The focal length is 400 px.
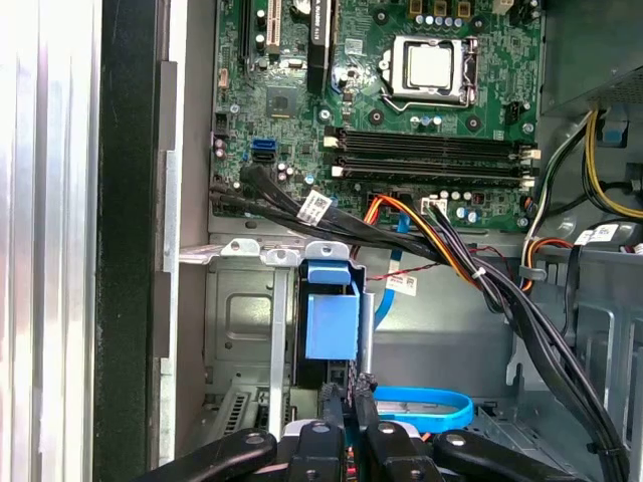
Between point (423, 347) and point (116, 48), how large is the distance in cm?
28.9

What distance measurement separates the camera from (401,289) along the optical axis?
26.4 cm

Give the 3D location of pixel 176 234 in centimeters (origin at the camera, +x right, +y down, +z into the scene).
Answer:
(-5.3, -0.4, 14.5)

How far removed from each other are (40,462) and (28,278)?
0.148m

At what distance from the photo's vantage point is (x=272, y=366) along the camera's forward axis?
0.163 meters

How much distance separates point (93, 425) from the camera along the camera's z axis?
14.0 centimetres

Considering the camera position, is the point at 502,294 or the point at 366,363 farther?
the point at 502,294

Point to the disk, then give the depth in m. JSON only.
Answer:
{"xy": [332, 325], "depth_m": 0.161}

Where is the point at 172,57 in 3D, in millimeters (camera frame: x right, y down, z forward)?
(-53, -68, 142)

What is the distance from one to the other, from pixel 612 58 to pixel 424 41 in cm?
12.0

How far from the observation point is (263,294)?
0.313 m

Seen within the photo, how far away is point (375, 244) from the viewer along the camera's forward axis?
9.67 inches

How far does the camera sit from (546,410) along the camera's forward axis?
28.6 cm

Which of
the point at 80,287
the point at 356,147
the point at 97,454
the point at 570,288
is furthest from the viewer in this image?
the point at 80,287

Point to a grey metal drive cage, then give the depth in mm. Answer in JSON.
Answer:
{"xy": [245, 310], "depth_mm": 313}

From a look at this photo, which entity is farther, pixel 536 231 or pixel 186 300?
pixel 536 231

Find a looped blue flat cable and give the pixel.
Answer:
[422, 407]

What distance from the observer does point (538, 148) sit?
0.316 metres

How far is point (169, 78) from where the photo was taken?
14.1 cm
